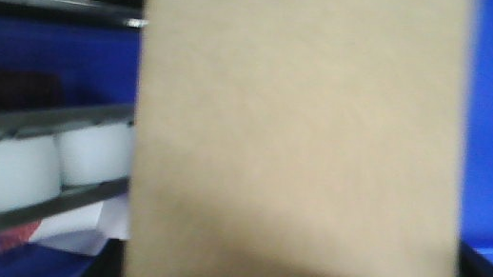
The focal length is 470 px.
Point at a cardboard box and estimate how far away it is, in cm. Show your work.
Pixel: (298, 117)
Edge pixels: (135, 144), (460, 165)
Size in pixels = √((460 - 135)² + (165 - 144)²) = 326 px
Real size ≈ 5.4 cm
Distance = focal length × real size / size in pixels = 470 × 5.4 / 326 = 7.8 cm
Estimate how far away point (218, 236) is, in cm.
7.8
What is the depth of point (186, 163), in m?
0.080
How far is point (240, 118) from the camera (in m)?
0.079
